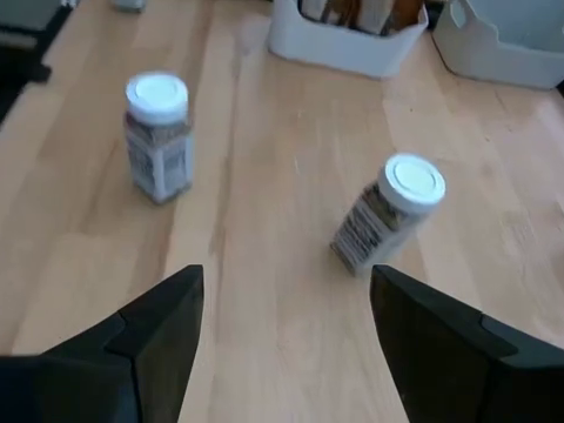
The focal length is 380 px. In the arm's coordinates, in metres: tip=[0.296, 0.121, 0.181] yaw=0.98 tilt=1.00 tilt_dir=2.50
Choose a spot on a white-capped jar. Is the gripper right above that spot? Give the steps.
White-capped jar: pixel (398, 200)
Going straight down, the gripper lands at: (241, 403)
Error right in the picture ≈ 0.100 m
Error up in the picture ≈ 0.114 m
Picture right, in the arm's axes = (cos(yaw), sin(yaw)) = (cos(0.98), sin(0.98)) = (0.557, 0.830)
Picture up, in the arm's axes = (-sin(yaw), cos(yaw)) = (-0.830, 0.557)
Move = error right × picture right + error up × picture up = 0.100 × (0.557, 0.830) + 0.114 × (-0.830, 0.557) = (-0.039, 0.146) m
New position = tip + move = (0.296, 0.121) + (-0.039, 0.146) = (0.257, 0.267) m
Length of the move = √((-0.039)² + 0.146²) = 0.151 m
Lined up (within 0.02 m)? 0.151 ≥ 0.02, so no
